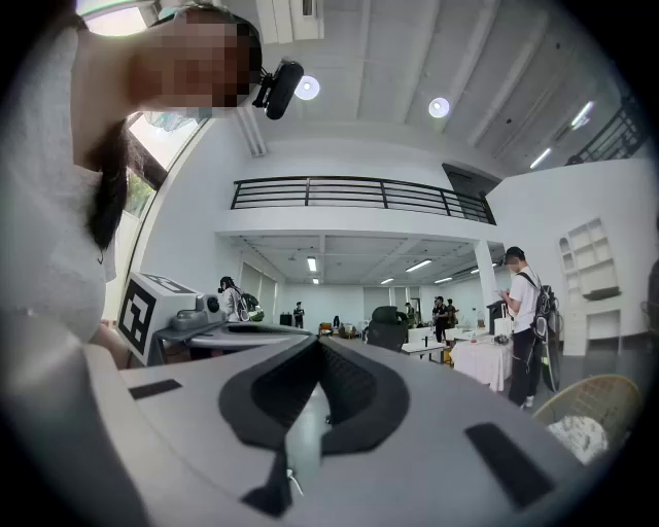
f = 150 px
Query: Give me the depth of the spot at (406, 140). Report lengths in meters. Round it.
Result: 3.3 m or so.
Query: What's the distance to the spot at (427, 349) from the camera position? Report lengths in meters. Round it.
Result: 1.9 m.
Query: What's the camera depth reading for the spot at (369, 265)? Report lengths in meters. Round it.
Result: It's about 4.9 m away.
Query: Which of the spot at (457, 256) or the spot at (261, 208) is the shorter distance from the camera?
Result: The spot at (261, 208), by the look of it.
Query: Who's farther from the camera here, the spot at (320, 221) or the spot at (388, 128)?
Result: I'd go with the spot at (388, 128).
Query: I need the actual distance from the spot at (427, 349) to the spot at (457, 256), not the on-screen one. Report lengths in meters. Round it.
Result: About 3.2 m apart.
